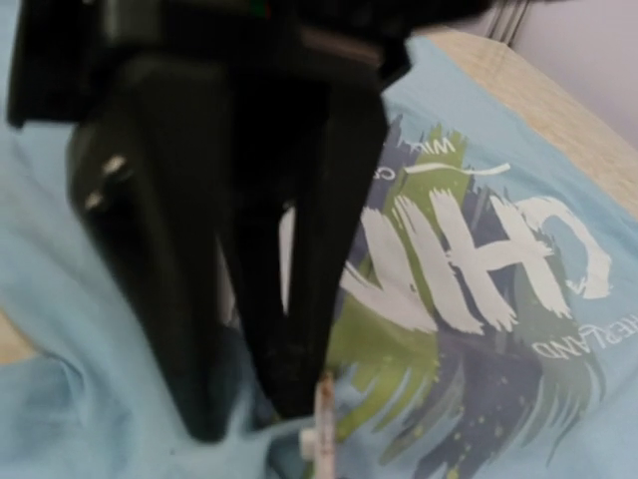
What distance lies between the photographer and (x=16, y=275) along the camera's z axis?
182 millimetres

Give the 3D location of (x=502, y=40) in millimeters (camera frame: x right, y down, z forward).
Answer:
(309, -325, 771)

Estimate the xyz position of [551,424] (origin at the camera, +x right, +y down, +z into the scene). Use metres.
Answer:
(0.101, 0.079, 0.197)

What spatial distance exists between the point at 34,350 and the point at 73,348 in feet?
0.053

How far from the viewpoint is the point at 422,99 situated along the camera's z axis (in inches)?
17.44

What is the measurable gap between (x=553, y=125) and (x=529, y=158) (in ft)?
0.425

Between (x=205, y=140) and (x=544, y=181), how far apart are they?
1.160 feet

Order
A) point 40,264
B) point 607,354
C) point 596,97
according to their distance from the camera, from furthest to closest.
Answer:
point 596,97
point 607,354
point 40,264

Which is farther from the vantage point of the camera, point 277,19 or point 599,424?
point 599,424

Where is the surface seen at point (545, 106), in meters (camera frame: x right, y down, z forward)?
(0.268, -0.154, 0.548)

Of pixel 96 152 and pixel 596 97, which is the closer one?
pixel 96 152

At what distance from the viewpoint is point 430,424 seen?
0.606 ft

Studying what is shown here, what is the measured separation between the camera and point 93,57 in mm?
94

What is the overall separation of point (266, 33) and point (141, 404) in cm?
11.8

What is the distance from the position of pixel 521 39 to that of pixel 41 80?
31.23 inches

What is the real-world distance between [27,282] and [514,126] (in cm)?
42.9

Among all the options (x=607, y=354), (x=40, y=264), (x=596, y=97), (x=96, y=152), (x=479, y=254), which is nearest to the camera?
(x=96, y=152)

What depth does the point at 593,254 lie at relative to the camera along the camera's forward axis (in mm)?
316

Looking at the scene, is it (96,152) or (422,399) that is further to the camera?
(422,399)

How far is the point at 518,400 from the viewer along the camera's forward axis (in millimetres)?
204

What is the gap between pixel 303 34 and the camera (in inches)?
4.40

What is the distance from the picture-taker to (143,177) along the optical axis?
0.094 meters

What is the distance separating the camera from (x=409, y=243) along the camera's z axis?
0.882ft
